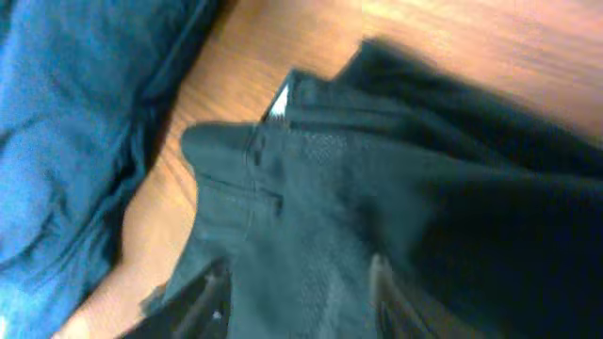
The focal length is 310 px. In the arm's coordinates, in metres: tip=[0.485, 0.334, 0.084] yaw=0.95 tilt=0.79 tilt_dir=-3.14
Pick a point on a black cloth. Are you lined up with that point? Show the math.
Black cloth: pixel (396, 188)
Spot straight below the gripper: (377, 257)
Error right in the image ~ 0.014 m
Error up in the image ~ 0.036 m
Image right, in the arm's axes = (cos(yaw), sin(yaw)) = (cos(0.95), sin(0.95)) = (0.582, 0.813)
Image up, in the arm's axes = (-sin(yaw), cos(yaw)) = (-0.813, 0.582)
Move = error right * image right + error up * image up = 0.014 * (0.582, 0.813) + 0.036 * (-0.813, 0.582) = (-0.021, 0.032) m
New position = tip + move = (0.485, 0.334) + (-0.021, 0.032) = (0.464, 0.366) m
Distance to move = sqrt((-0.021)**2 + 0.032**2) = 0.038 m
Lined up (within 0.02 m)? 0.038 >= 0.02, so no
